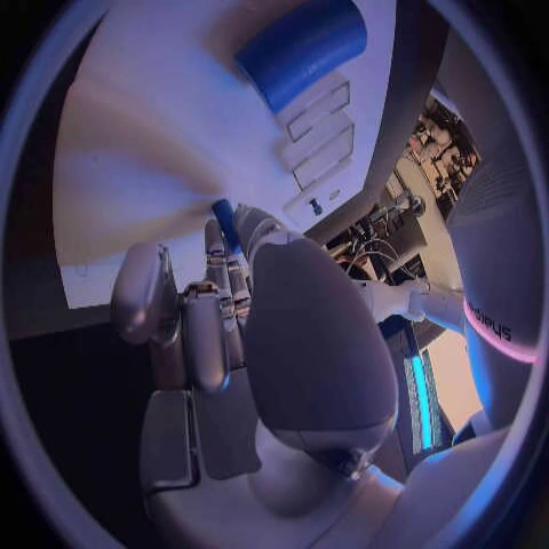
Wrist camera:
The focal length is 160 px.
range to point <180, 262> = 182 millimeters
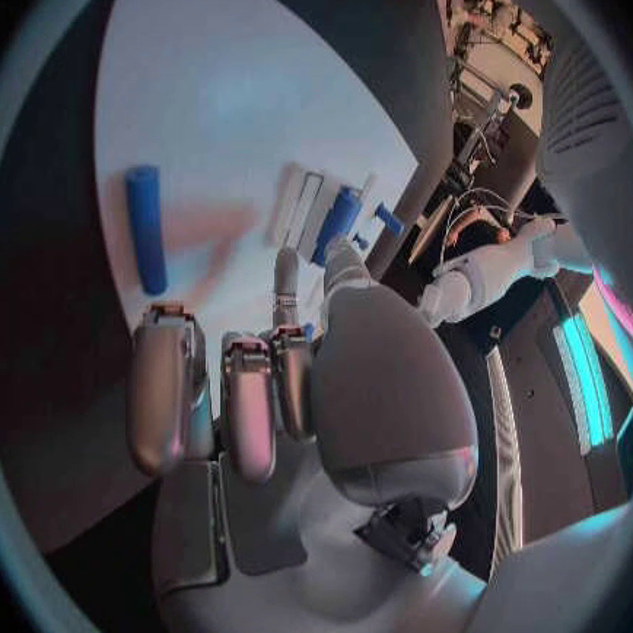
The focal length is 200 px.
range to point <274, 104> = 80 millimeters
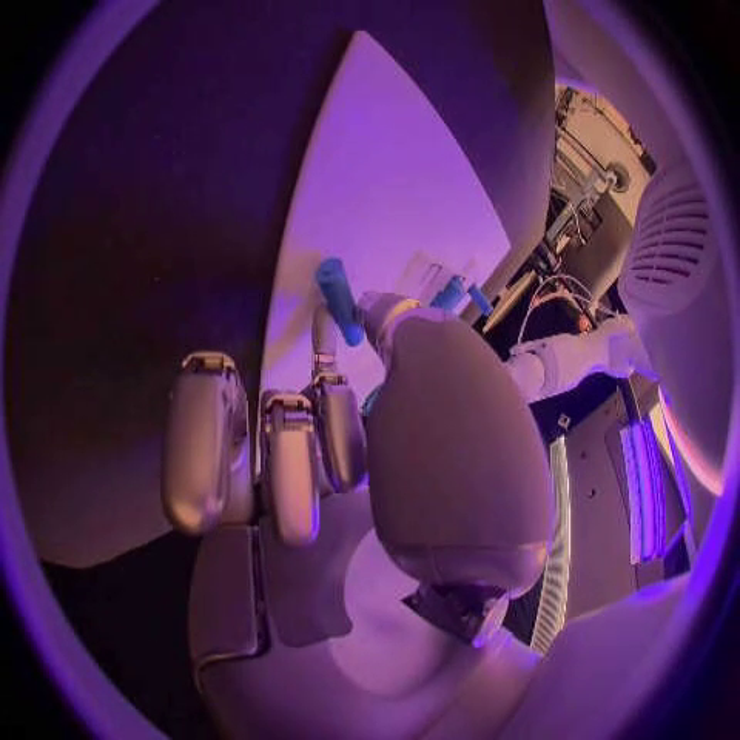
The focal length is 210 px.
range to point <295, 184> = 69 millimeters
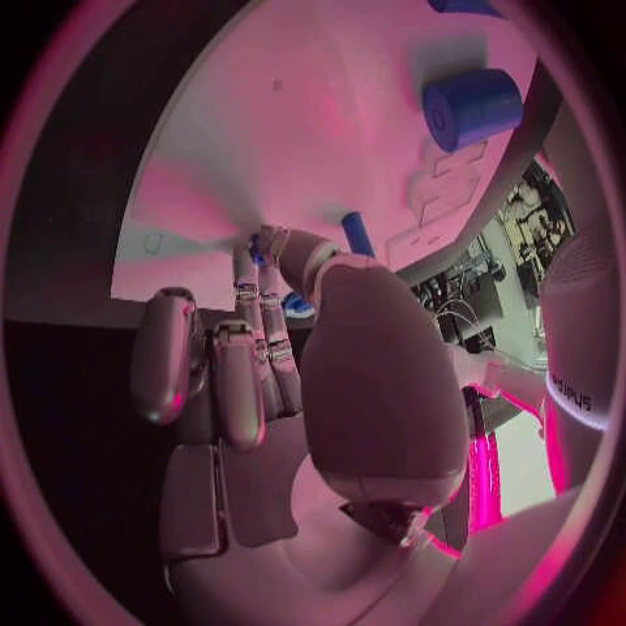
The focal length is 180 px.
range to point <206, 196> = 85 millimeters
